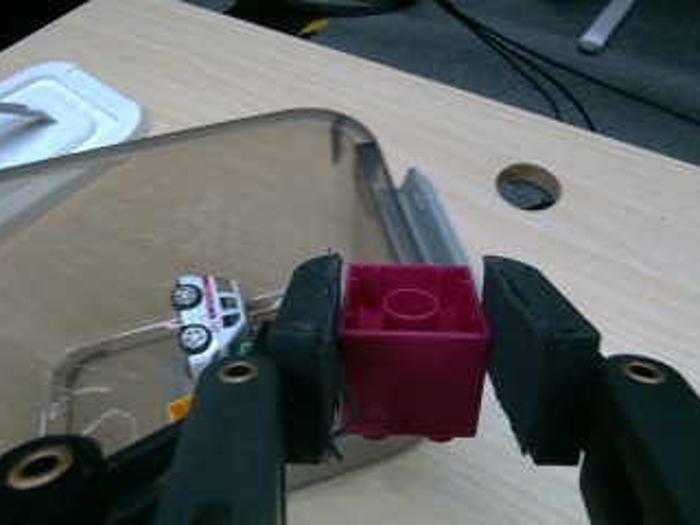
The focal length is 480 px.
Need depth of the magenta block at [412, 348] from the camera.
It's 9.3 cm away.
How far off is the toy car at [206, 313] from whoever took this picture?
Looks like 26.9 cm.
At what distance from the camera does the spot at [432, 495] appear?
Somewhere near 24.9 cm.
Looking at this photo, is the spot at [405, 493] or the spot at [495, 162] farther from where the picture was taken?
The spot at [495, 162] is farther.
